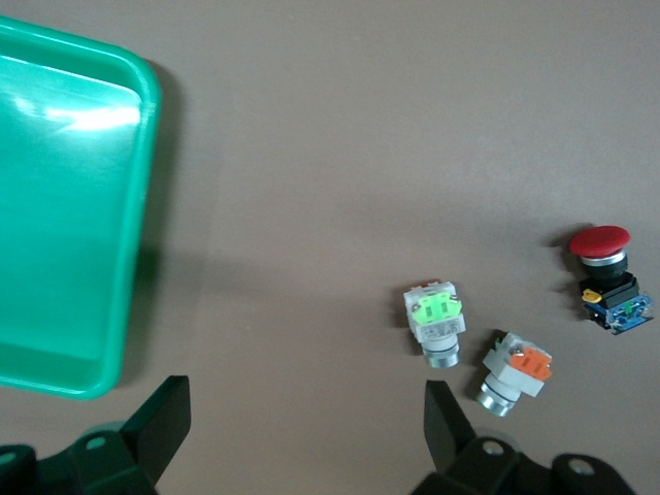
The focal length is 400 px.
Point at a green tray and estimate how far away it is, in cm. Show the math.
Position in the image: (80, 98)
Edge pixels: (79, 37), (79, 398)
Size in pixels = 398 - 37 = 361 px
Actual size: about 24.9 cm
Distance from the camera = focal length * actual size / size in pixels = 400 * 24.9 / 361 = 27.6 cm
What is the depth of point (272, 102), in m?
0.28
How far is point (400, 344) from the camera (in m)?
0.33
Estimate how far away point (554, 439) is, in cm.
35.6
